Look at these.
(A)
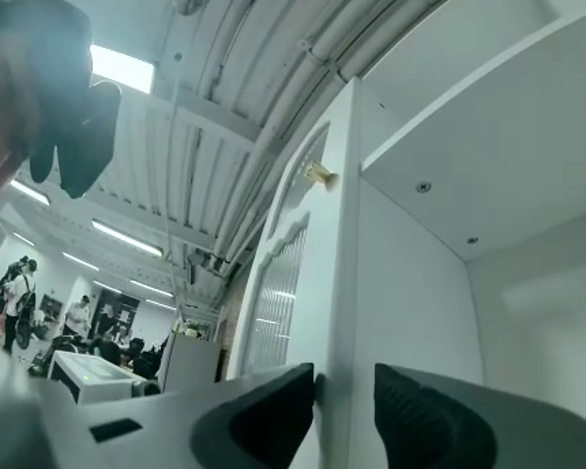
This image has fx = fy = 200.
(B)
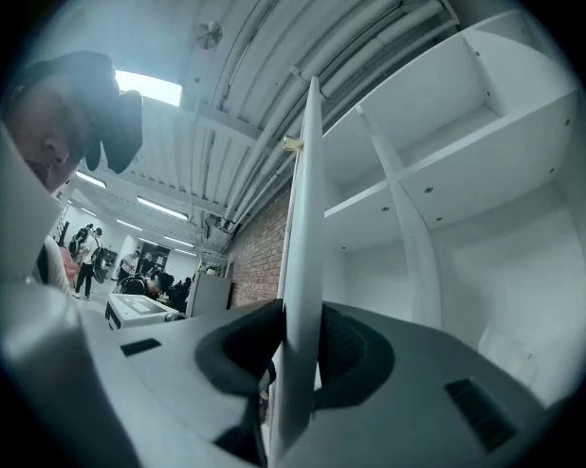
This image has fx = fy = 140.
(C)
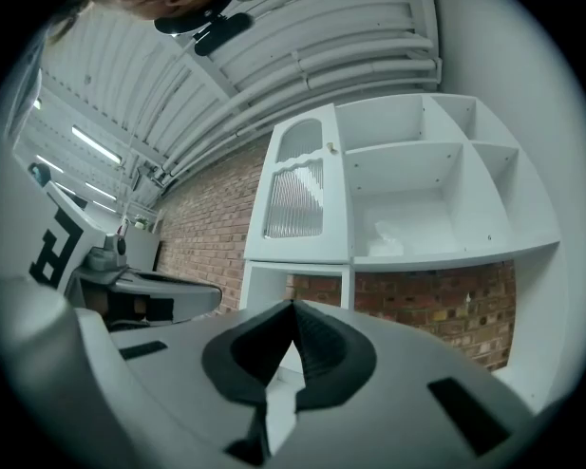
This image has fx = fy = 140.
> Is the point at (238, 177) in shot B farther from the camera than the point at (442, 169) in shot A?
yep
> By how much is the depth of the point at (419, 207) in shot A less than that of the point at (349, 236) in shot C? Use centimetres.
10.5 centimeters
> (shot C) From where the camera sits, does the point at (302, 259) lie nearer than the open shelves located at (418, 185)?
yep
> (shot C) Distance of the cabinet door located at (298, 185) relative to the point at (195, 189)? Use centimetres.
175.3 centimeters
